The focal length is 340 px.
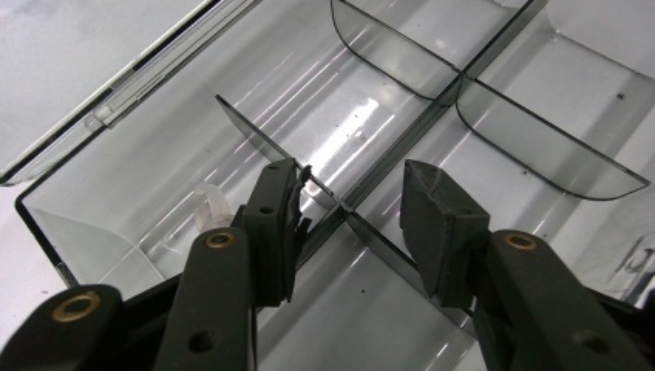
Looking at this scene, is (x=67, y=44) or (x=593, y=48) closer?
(x=593, y=48)

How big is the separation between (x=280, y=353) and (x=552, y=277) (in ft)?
0.281

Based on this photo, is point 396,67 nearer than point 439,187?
No

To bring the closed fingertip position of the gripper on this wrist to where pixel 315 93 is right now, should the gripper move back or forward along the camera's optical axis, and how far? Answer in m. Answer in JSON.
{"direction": "forward", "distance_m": 0.031}

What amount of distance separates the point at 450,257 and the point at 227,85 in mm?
123

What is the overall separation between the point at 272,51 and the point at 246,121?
2.20 inches

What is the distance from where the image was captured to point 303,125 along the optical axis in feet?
0.452

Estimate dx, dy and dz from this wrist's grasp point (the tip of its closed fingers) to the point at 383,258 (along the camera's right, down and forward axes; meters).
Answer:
(0.009, 0.023, 0.002)

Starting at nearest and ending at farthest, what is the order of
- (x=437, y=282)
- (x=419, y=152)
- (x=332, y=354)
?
1. (x=437, y=282)
2. (x=332, y=354)
3. (x=419, y=152)

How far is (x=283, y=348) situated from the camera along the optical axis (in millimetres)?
109

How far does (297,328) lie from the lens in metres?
0.111

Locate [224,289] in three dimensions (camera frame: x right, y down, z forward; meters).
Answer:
(-0.016, 0.017, 0.053)

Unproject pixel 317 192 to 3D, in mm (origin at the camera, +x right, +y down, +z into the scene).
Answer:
(-4, 3, 126)

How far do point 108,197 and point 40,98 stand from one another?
71mm

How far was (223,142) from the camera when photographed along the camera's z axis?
0.140 metres

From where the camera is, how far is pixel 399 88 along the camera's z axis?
13.9 cm

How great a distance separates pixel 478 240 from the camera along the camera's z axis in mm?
67

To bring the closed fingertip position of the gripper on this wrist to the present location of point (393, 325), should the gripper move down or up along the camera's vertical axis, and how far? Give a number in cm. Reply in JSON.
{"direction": "down", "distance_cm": 4.3}

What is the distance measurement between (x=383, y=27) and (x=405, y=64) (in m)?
0.024

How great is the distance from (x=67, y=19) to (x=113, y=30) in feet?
0.103

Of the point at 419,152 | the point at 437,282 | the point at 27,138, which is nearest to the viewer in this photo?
the point at 437,282

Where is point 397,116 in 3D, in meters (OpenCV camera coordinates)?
(0.028, -0.028, 0.135)

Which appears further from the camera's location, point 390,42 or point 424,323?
point 390,42

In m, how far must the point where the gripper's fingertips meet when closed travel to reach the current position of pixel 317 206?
0.020

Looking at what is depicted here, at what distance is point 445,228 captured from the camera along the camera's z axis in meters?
0.067

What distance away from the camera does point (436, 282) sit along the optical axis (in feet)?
0.238

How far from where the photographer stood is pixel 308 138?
0.445 feet
